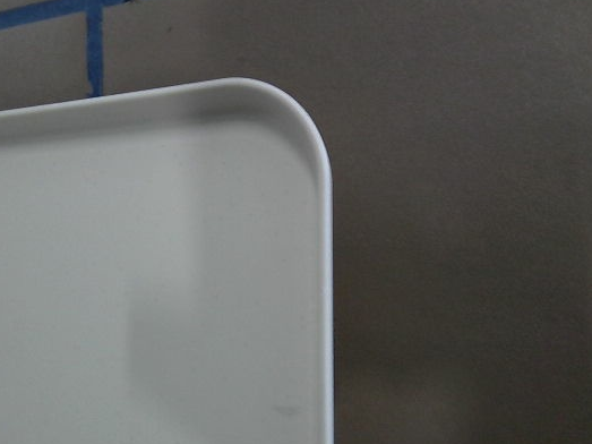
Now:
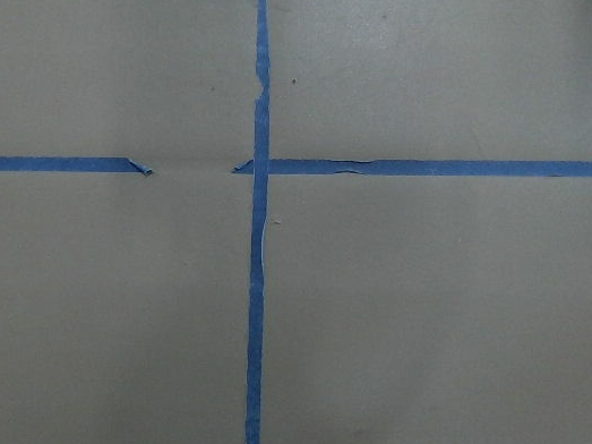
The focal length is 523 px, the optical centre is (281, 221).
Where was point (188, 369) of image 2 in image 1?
out of view
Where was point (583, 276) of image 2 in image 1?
out of view
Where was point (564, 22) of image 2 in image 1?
out of view
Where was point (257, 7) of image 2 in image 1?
out of view
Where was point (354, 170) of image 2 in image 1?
out of view
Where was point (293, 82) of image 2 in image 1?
out of view
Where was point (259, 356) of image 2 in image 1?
out of view
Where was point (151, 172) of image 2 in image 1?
out of view
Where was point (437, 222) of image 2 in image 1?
out of view
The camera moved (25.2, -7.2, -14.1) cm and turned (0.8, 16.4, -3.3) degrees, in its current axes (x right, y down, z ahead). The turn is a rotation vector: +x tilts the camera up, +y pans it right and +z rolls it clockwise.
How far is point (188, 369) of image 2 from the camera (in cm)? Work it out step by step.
Same point in image 1: out of view, so can't triangulate
Estimated depth ≈ 34.2 cm
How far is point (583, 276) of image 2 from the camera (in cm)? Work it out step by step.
Same point in image 1: out of view, so can't triangulate
Estimated depth ≈ 33.1 cm
